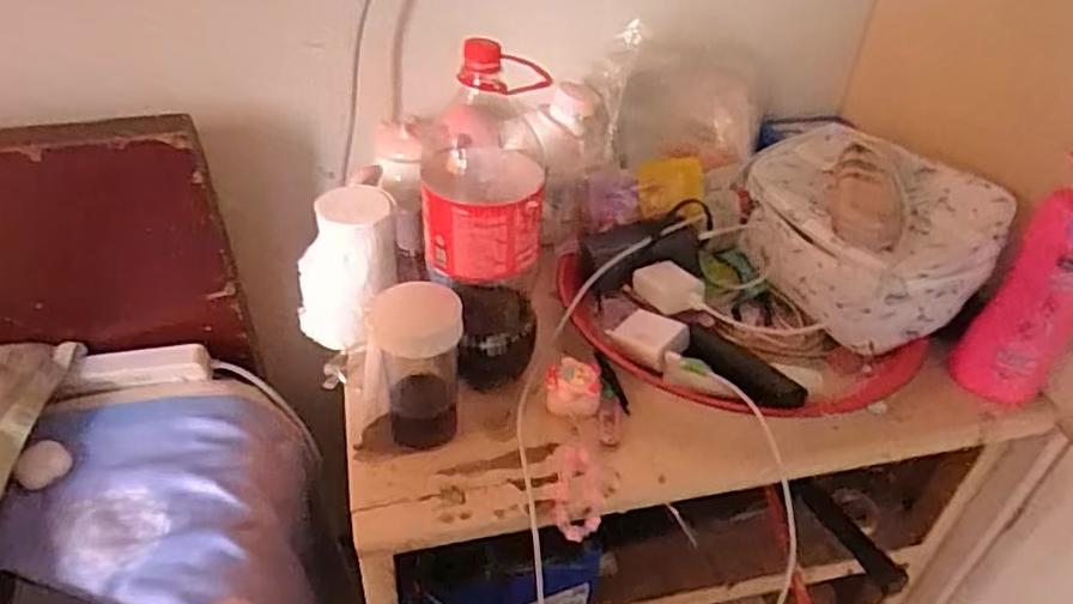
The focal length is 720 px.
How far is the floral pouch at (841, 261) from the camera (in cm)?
74.5
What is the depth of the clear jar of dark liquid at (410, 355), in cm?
63.0
